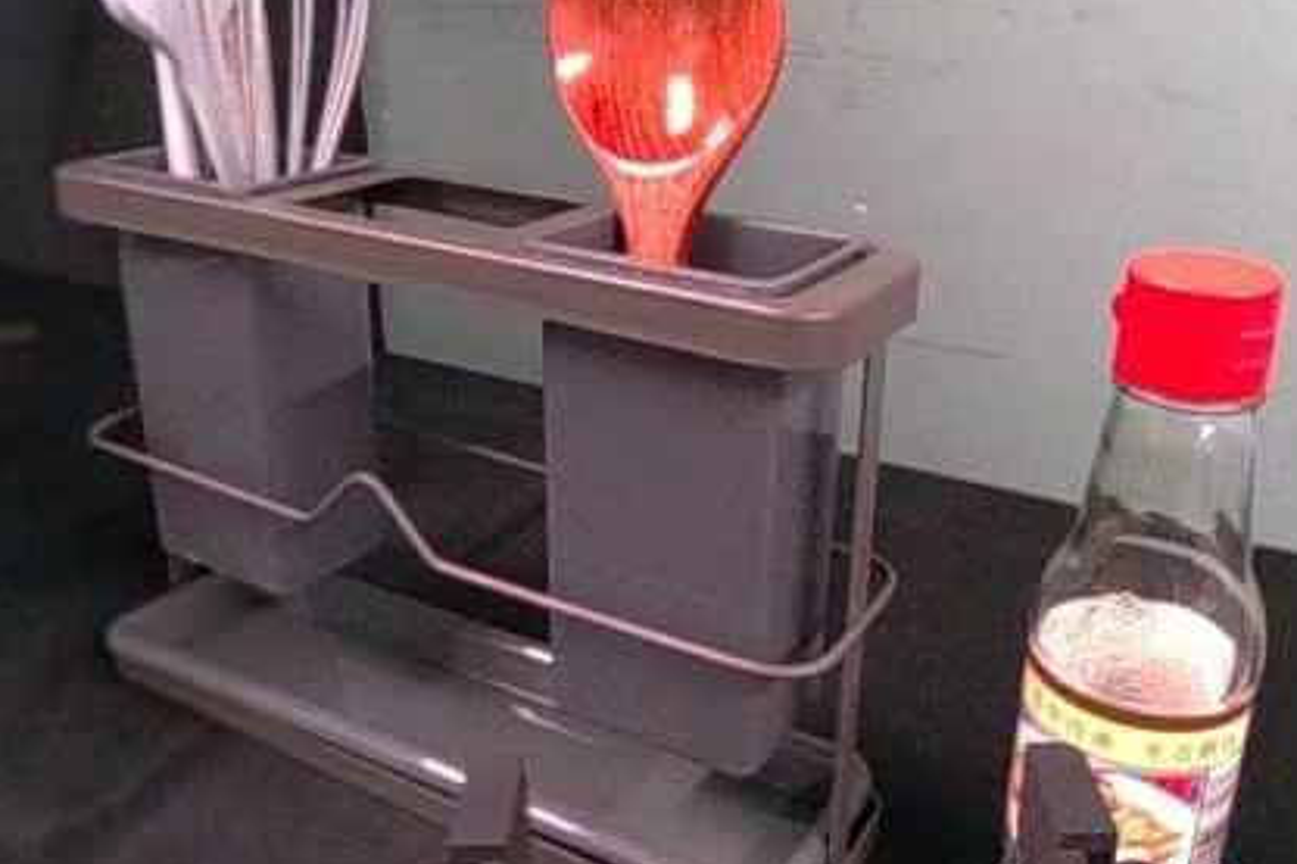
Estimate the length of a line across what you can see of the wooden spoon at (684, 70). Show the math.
Real span ≈ 5.4 cm
Edges: (553, 70), (777, 70)
Span in the image = 777 - 553 = 224 px
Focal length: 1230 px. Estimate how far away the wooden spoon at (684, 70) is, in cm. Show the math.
Distance from the camera = focal length × real span / span in the image = 1230 × 5.4 / 224 = 29.7 cm
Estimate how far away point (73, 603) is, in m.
0.420
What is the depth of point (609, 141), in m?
0.292
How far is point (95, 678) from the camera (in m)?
0.379
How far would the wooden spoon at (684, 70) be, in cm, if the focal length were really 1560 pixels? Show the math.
Distance from the camera = focal length × real span / span in the image = 1560 × 5.4 / 224 = 37.6 cm
